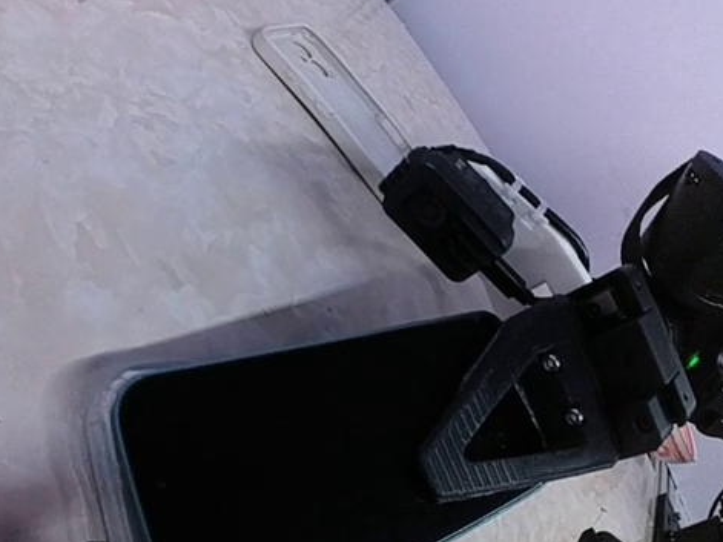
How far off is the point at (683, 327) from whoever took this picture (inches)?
8.7 in
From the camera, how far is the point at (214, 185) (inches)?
8.2 in
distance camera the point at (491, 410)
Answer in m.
0.169 m
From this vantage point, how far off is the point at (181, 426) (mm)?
124 mm
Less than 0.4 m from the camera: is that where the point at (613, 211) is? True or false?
false
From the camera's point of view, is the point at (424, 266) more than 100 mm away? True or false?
true
